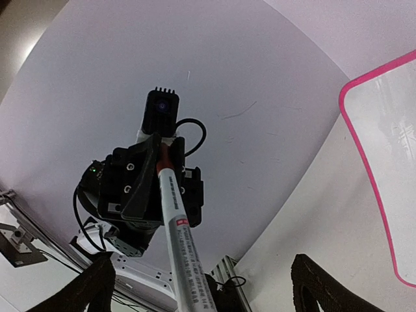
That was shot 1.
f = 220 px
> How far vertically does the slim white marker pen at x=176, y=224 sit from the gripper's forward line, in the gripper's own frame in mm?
21 millimetres up
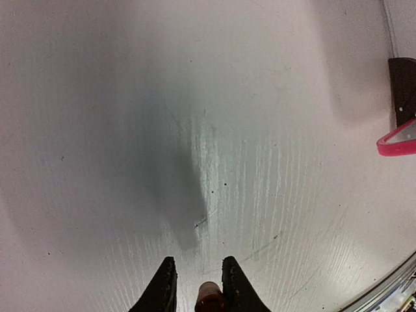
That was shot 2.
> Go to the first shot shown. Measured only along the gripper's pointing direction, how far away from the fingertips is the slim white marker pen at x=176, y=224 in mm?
8 millimetres
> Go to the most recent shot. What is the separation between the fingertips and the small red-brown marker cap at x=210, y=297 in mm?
22 millimetres
